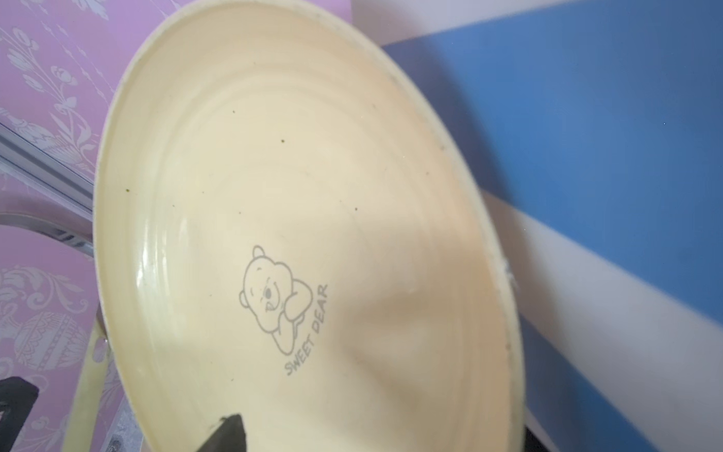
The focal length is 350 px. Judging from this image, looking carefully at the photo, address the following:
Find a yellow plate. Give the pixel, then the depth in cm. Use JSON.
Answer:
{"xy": [298, 202], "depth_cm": 12.6}

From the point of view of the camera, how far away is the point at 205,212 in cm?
15.3

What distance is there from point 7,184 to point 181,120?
575 mm

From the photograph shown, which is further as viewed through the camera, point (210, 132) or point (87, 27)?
point (87, 27)

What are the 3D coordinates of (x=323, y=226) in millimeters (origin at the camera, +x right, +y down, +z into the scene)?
(-13, 0, 121)

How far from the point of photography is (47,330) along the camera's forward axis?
54.3 cm

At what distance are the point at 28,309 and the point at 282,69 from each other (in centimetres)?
65.4

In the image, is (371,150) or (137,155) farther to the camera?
(137,155)

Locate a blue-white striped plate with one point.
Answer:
(672, 148)

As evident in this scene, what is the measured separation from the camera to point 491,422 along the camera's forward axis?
0.073 m

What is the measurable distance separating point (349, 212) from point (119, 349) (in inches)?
5.17

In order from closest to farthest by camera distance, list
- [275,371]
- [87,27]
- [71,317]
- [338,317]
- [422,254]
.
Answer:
[422,254], [338,317], [275,371], [87,27], [71,317]

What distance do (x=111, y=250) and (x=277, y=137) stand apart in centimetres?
10.1

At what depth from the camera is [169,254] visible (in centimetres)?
16.6

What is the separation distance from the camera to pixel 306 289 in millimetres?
132

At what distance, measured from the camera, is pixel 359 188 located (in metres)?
0.105

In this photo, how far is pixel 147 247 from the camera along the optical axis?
0.165 meters

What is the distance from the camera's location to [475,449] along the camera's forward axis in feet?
0.259

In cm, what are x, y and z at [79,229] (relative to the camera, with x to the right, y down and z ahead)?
(-15.5, 0.2, 19.3)
